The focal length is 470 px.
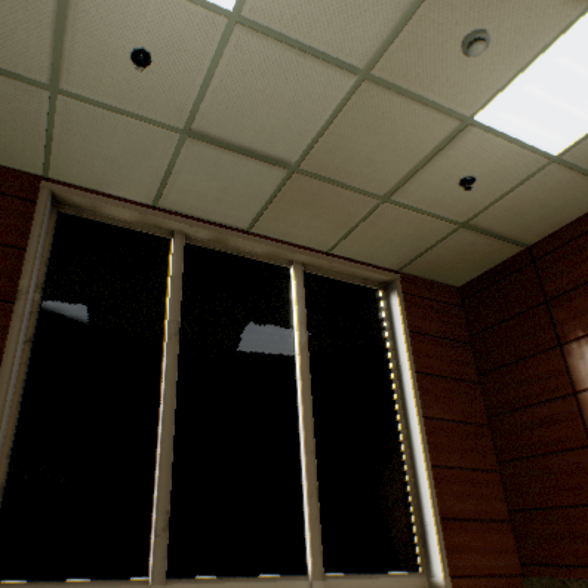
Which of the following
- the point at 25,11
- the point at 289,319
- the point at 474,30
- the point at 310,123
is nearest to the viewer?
the point at 25,11

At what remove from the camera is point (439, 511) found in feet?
15.4

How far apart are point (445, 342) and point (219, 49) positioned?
13.4ft

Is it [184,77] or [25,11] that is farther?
[184,77]

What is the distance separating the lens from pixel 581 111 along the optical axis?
4.07 metres

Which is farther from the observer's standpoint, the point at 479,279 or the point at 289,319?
the point at 479,279

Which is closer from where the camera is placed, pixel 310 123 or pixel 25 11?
pixel 25 11

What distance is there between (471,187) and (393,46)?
5.45 feet

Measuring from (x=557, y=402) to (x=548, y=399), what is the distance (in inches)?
3.8

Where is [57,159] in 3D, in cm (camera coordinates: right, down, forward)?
(-206, -115, 396)

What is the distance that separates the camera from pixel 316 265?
5.51 meters

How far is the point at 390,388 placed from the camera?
210 inches

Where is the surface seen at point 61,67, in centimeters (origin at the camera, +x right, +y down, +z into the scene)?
(-164, -157, 326)

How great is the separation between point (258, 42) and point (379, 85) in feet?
3.13

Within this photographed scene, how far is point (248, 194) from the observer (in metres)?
4.56

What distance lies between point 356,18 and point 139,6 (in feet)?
4.46

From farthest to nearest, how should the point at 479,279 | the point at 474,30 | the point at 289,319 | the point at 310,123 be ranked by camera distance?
the point at 479,279, the point at 289,319, the point at 310,123, the point at 474,30

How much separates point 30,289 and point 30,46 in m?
1.73

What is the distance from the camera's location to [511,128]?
415cm

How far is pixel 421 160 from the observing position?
437cm

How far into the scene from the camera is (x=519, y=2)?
3.26m

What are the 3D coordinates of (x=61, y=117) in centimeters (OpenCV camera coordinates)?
(-183, -136, 361)

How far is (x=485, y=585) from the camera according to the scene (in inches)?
180
